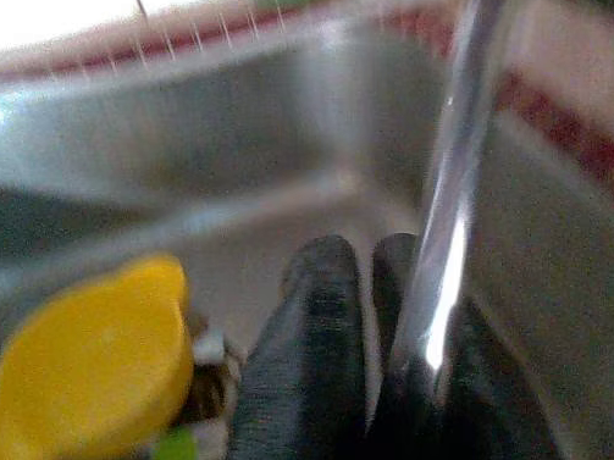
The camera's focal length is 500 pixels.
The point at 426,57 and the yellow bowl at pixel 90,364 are 24.5 cm apart.
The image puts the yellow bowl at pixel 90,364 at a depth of 26.0 cm.
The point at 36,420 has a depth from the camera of 24.4 cm.
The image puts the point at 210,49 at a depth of 29.9 cm.
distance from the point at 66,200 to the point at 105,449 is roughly 17.3 cm
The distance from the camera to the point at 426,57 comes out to 26.8 cm.
